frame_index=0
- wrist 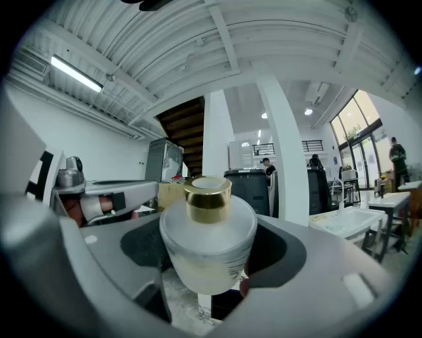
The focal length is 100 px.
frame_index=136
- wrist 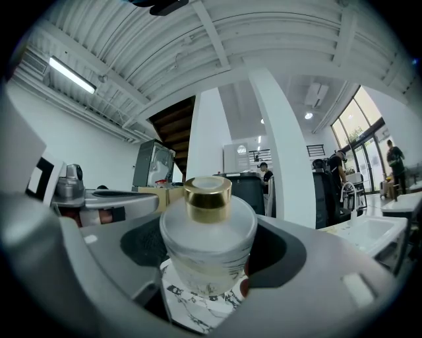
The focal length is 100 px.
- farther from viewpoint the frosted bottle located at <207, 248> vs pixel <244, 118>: Pixel <244, 118>
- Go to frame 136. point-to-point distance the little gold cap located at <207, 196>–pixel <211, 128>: 1.74 m
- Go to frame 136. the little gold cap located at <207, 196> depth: 0.05 m
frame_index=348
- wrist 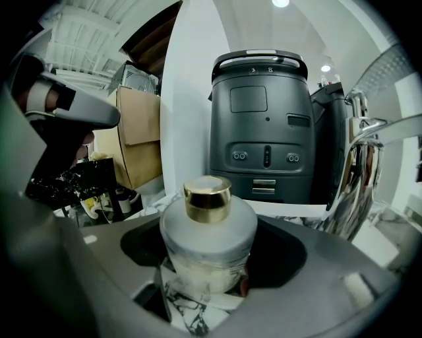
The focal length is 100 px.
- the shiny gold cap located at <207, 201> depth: 0.07 m
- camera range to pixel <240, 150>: 0.42 m
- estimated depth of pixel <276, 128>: 0.35 m
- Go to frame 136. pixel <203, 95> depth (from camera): 1.46 m
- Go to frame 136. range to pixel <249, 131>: 5.69 m
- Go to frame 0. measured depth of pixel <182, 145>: 2.67 m
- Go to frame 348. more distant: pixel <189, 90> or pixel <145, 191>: Pixel <145, 191>
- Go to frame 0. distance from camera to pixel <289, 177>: 0.69 m
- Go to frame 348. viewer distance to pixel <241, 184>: 0.43 m
